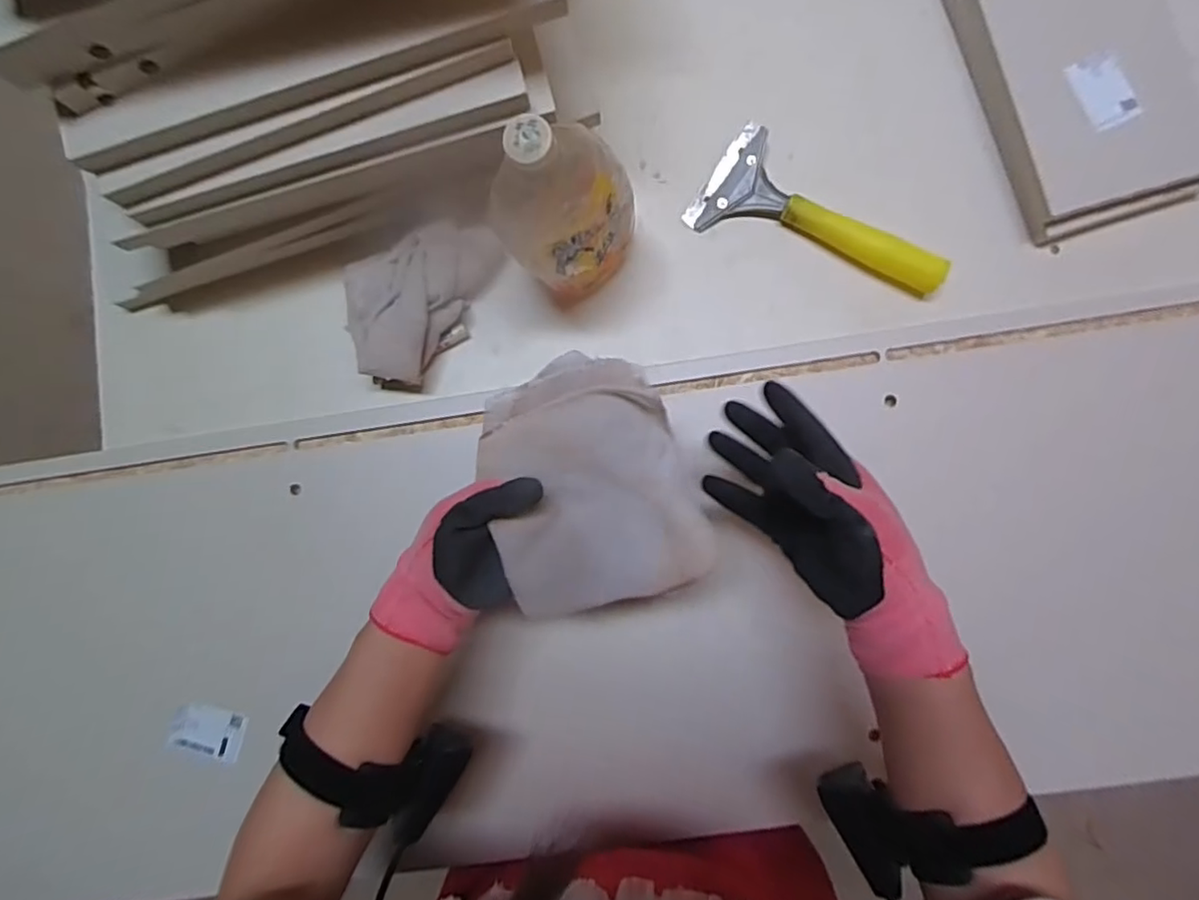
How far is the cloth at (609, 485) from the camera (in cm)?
39.5
